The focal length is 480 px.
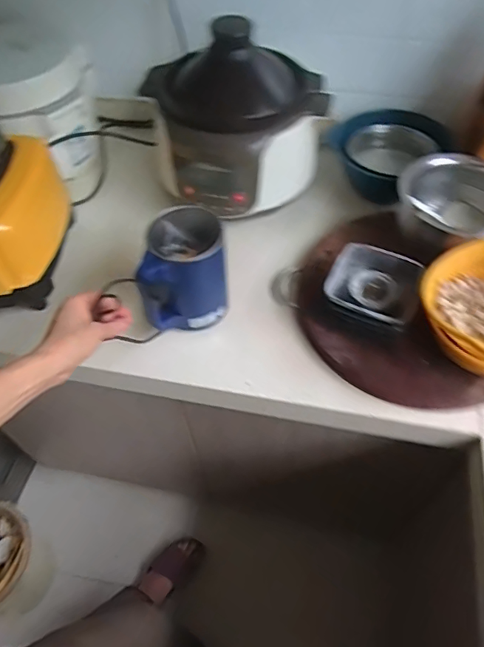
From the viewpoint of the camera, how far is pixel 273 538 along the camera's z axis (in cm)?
132.1

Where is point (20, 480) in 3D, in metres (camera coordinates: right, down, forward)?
(-0.604, 0.426, 1.345)

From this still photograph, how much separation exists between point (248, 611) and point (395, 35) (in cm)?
135.7

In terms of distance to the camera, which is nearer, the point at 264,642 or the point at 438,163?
the point at 438,163

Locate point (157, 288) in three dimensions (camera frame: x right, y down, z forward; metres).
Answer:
(-0.105, -0.044, 0.602)

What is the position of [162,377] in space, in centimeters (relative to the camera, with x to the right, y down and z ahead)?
(-11.0, 7.5, 68.0)

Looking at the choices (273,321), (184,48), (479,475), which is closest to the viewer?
(479,475)

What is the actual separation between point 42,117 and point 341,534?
1.17 m

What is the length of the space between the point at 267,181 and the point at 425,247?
26.3 centimetres

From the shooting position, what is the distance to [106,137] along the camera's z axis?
916mm

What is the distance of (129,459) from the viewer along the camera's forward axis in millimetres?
1338

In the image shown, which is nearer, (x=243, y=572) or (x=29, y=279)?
(x=29, y=279)

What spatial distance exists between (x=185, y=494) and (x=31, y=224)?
2.976 ft

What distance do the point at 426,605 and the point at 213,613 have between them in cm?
54.5

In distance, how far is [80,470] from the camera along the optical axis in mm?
1370

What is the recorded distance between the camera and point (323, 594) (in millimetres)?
1241

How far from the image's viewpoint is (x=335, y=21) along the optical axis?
31.73 inches

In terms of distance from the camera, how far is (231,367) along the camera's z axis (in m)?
0.71

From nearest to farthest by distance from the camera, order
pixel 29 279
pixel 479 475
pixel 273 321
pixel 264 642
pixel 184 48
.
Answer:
1. pixel 479 475
2. pixel 29 279
3. pixel 273 321
4. pixel 184 48
5. pixel 264 642

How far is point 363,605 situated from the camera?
1.19 metres

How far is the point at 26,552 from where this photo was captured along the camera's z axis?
107.2cm

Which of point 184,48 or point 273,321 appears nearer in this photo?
point 273,321

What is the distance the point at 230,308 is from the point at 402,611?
878mm
